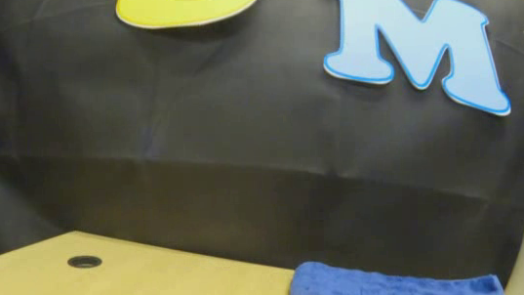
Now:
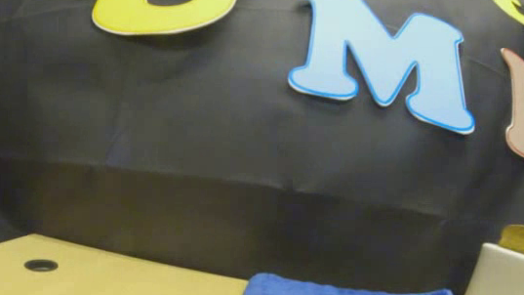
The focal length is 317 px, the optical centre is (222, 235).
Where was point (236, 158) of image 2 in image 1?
[278, 146]
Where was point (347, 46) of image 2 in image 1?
[378, 30]
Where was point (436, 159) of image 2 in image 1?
[476, 142]
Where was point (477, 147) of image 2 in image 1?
[515, 129]
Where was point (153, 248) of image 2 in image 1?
[198, 240]
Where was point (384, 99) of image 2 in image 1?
[421, 82]
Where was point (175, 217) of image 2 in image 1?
[219, 208]
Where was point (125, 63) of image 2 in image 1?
[155, 56]
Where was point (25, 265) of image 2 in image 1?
[68, 262]
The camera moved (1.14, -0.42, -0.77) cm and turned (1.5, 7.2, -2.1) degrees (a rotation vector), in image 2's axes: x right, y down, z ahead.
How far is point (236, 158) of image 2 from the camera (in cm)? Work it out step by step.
Match in image 1: (278, 146)
Lens distortion: too large to triangulate
Estimated depth ≈ 55.8 cm
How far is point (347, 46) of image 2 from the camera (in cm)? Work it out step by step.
Match in image 1: (378, 30)
Lens distortion: too large to triangulate
Estimated depth ≈ 48.2 cm
